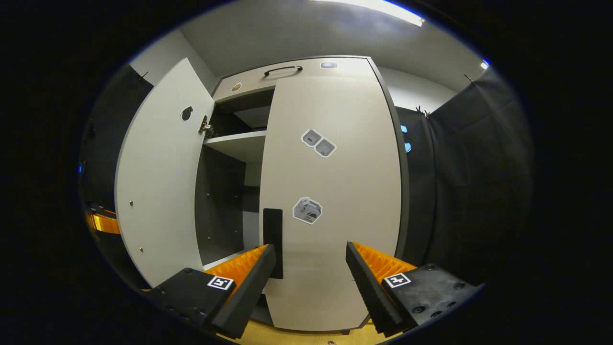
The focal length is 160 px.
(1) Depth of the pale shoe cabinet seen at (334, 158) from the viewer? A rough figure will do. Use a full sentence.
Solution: Measured from the camera, the pale shoe cabinet seen at (334, 158) is 27 cm away.
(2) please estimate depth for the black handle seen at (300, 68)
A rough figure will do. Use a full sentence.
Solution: The black handle seen at (300, 68) is at a depth of 34 cm.
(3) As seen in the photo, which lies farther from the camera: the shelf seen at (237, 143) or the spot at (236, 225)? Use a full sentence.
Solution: Comparing the shelf seen at (237, 143) with the spot at (236, 225), the object at greater depth is the spot at (236, 225).
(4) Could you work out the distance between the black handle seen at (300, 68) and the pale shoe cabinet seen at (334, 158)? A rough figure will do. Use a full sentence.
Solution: The pale shoe cabinet seen at (334, 158) lies at a distance from the black handle seen at (300, 68) of about 34 cm.
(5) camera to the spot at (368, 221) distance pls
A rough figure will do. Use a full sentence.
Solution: The range from the camera to the spot at (368, 221) is 24 cm.
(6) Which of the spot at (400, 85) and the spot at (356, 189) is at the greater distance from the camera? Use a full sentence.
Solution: Of the spot at (400, 85) and the spot at (356, 189), the one sitting further away is the spot at (400, 85).
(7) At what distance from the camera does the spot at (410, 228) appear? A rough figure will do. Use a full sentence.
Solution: In camera coordinates, the spot at (410, 228) has a depth of 71 cm.
